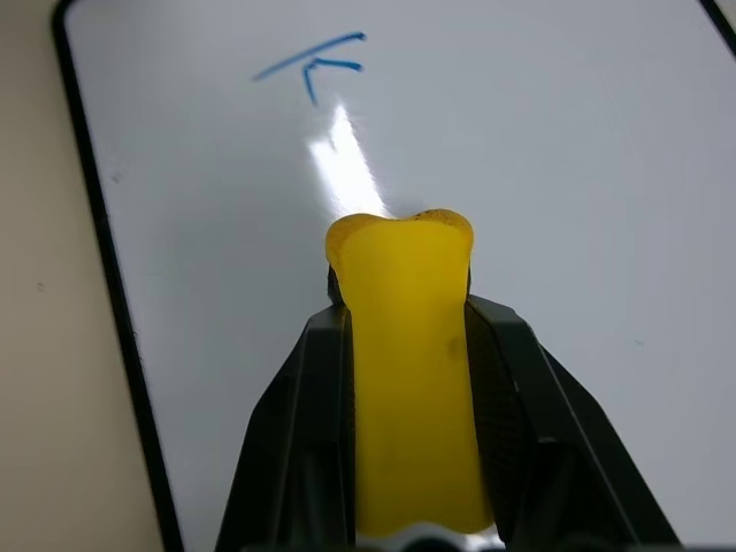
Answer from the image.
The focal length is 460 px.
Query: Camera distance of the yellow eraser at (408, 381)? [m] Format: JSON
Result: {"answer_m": 0.085}
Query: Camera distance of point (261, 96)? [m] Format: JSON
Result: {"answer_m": 0.167}
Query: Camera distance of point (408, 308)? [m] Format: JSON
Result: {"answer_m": 0.091}
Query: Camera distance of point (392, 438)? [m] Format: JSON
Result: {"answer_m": 0.081}
